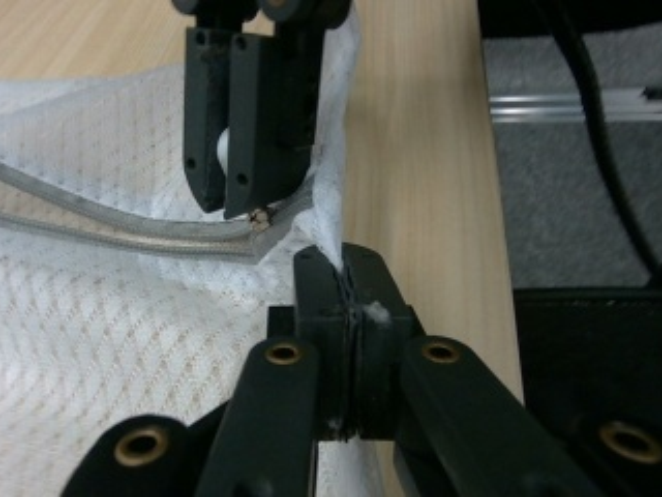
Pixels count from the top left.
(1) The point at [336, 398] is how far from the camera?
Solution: 7.5 centimetres.
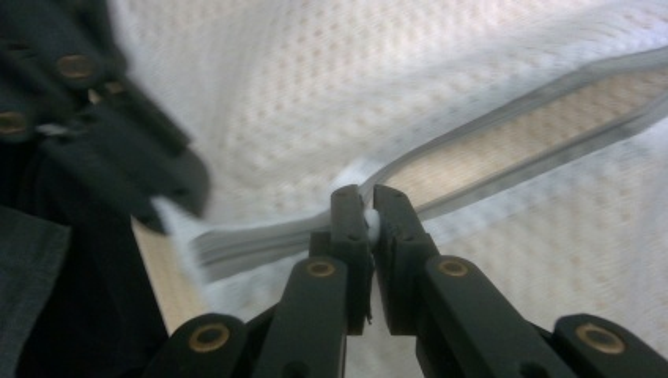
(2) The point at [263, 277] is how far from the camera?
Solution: 9.9 centimetres.
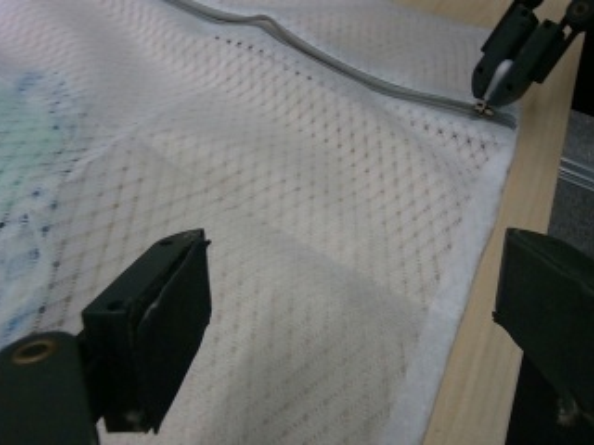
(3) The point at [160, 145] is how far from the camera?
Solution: 17.5 centimetres.
